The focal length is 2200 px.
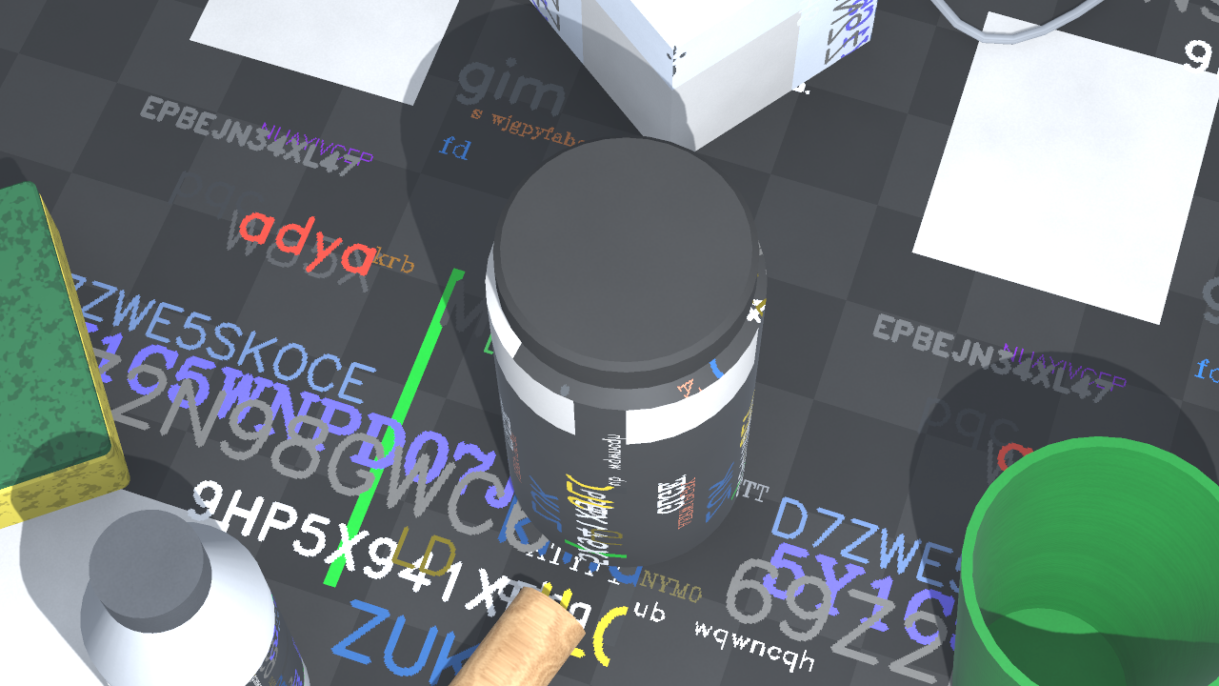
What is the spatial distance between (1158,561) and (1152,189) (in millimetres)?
173

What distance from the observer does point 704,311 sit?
57.7 cm

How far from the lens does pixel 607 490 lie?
0.642 metres

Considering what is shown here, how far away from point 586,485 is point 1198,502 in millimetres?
173

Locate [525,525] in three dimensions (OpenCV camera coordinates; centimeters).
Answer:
(-2.7, 5.9, 71.5)

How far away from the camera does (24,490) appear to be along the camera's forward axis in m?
0.695

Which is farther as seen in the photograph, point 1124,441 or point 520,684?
point 520,684

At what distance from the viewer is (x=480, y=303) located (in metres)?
0.749

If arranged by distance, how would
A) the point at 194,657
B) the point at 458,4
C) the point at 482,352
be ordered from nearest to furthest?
the point at 194,657, the point at 482,352, the point at 458,4

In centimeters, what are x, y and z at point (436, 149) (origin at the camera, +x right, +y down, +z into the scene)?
(-6.1, -6.8, 77.5)

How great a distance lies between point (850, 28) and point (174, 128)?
0.242 metres

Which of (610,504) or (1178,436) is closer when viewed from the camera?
(610,504)

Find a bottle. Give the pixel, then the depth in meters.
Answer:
(183, 609), 0.574 meters

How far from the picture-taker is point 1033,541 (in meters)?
0.654

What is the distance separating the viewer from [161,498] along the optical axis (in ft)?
2.363

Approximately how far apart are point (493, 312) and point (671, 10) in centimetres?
15.5

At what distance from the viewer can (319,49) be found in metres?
0.793

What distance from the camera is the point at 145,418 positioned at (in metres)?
0.732
